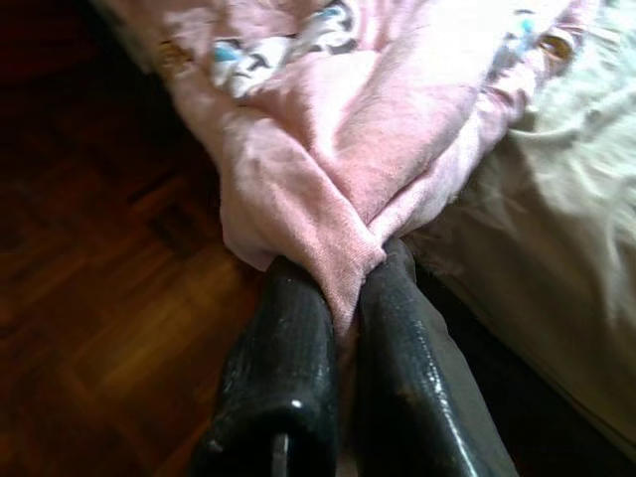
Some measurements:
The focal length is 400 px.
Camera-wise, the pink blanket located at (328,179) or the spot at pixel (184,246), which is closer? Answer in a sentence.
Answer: The nearer one is the pink blanket located at (328,179).
